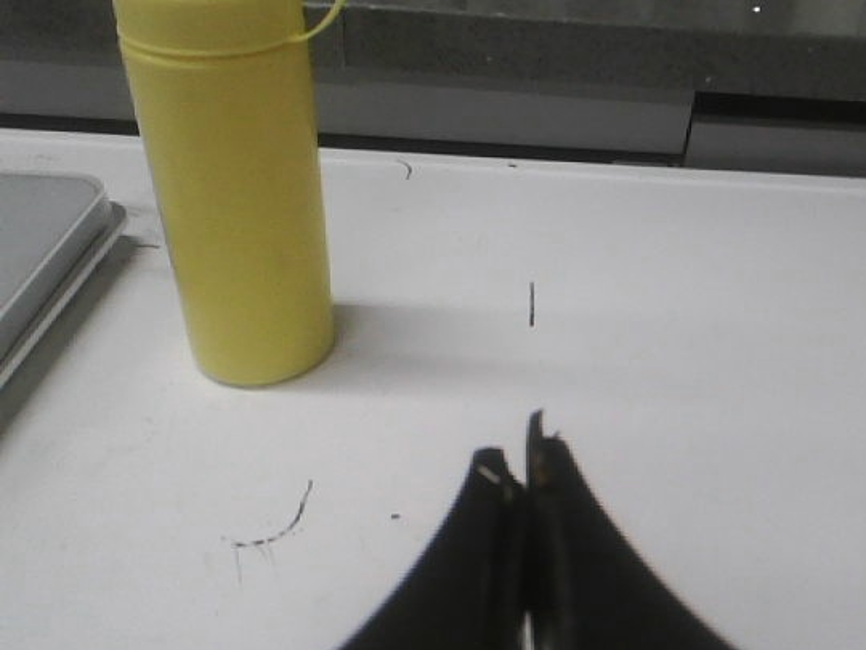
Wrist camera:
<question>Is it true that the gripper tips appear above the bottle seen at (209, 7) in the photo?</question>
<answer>no</answer>
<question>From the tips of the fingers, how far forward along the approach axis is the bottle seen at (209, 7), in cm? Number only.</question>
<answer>16.6</answer>
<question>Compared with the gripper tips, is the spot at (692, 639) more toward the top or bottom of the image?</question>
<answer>bottom</answer>
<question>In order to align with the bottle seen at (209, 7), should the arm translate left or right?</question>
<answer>left</answer>
